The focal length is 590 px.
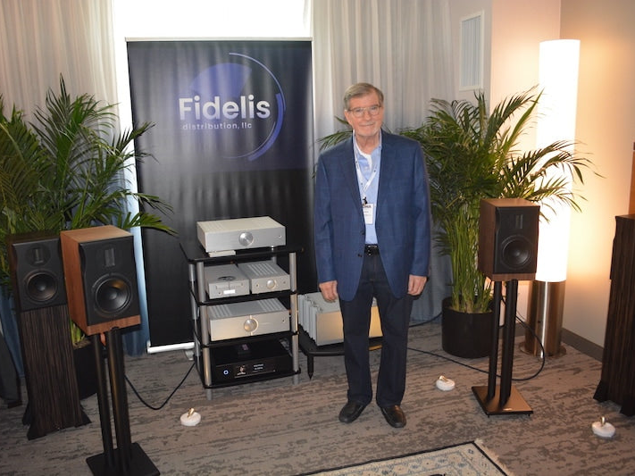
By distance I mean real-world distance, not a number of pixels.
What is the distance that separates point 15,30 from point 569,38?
3178 mm

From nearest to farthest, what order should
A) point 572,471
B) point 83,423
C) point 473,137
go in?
point 572,471 < point 83,423 < point 473,137

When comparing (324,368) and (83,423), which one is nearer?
(83,423)

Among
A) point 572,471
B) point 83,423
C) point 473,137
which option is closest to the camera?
point 572,471

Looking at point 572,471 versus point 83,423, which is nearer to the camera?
point 572,471

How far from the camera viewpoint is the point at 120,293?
2.20 metres

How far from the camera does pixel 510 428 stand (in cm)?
274

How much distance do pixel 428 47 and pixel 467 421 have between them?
242 cm

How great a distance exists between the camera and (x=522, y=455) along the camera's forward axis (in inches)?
99.0

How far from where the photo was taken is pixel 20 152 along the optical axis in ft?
8.77

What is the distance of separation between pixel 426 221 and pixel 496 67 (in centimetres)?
155

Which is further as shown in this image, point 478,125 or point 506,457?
point 478,125

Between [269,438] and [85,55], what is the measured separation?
7.61 ft

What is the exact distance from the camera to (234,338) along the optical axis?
9.95ft

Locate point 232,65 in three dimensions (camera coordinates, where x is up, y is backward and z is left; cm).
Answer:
(103, -350, 51)

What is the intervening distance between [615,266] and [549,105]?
3.20 feet

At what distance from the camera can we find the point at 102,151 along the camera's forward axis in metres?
3.28

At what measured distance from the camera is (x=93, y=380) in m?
3.13

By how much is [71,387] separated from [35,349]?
269 mm

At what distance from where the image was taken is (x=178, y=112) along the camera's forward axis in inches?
136

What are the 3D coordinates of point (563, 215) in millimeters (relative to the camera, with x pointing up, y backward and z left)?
(125, -3313, -1369)

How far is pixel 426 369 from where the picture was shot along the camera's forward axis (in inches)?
134

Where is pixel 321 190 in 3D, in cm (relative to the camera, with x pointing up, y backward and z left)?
(21, -263, -2)
